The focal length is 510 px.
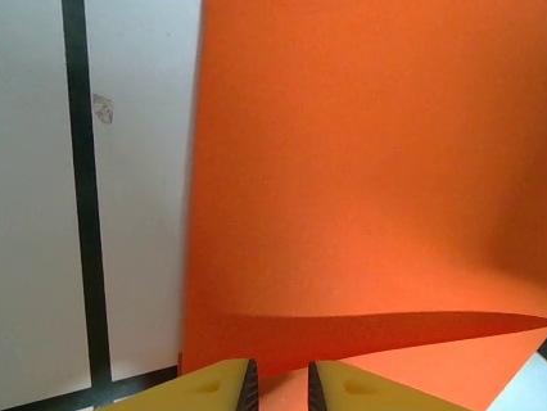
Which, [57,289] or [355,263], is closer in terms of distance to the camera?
[57,289]

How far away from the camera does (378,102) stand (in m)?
0.127

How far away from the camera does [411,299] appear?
134 mm

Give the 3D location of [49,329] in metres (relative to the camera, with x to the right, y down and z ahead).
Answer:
(-0.042, 0.023, 0.095)

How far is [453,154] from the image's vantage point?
14.0 cm

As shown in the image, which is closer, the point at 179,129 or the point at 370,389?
the point at 370,389

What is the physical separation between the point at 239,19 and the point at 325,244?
5.5 centimetres

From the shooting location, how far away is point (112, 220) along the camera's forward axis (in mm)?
99

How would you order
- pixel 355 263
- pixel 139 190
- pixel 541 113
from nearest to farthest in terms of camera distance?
pixel 139 190 → pixel 355 263 → pixel 541 113

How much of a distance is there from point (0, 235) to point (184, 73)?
46mm

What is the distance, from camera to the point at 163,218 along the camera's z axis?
0.104 meters

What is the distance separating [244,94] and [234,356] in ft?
0.189

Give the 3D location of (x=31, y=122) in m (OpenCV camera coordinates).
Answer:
(-0.043, -0.015, 0.090)

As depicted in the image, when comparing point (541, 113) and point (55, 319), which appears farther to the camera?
point (541, 113)

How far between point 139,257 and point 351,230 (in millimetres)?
52

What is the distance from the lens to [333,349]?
0.407 ft

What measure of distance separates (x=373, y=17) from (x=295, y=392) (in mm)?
93

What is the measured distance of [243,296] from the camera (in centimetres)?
11.3

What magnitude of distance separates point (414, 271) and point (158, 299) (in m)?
0.068

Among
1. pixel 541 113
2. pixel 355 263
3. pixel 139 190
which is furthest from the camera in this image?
pixel 541 113

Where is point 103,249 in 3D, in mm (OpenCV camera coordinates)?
(-33, 9, 99)

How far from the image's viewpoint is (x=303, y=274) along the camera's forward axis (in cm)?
12.0

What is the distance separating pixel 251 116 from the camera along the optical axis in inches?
4.38
